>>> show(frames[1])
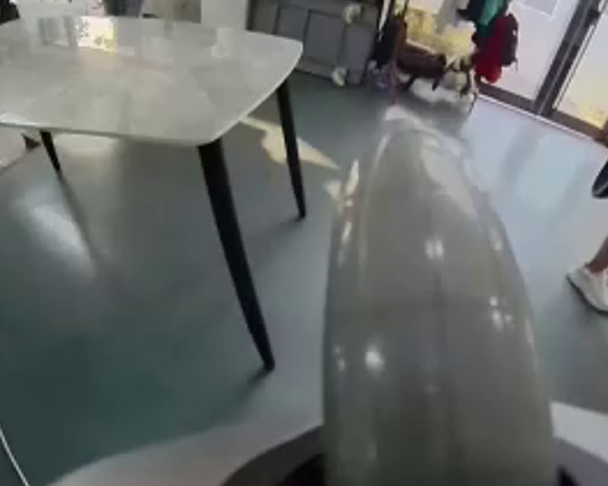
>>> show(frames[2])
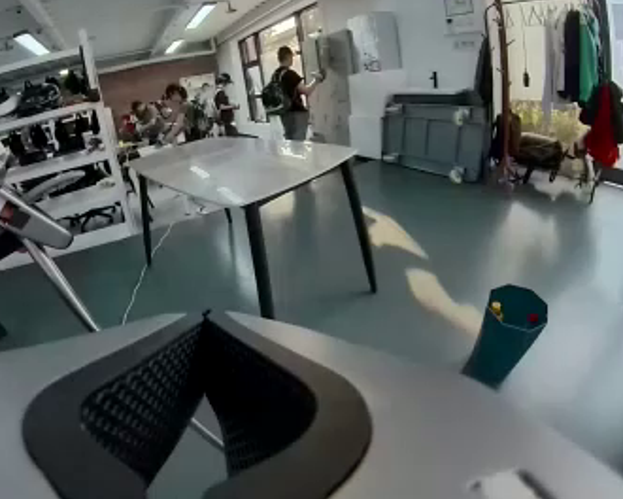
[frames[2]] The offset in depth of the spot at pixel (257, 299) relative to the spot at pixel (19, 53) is -0.71 m.
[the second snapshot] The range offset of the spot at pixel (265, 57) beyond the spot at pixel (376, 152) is 0.94 m.
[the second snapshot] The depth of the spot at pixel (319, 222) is 2.11 m.
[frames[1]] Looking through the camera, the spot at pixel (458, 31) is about 2.40 m away.
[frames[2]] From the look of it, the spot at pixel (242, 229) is 2.05 m from the camera.
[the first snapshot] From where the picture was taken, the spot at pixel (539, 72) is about 2.44 m away.
